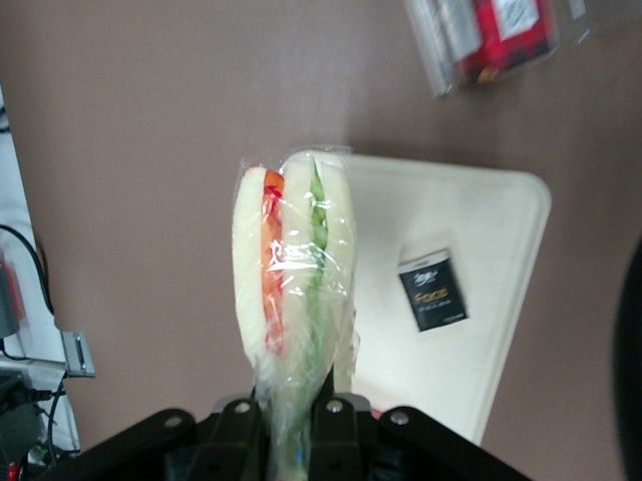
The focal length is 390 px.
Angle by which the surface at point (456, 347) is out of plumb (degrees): 89
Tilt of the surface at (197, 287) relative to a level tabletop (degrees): 0
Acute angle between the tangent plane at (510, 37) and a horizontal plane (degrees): 8
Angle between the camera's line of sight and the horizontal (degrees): 70
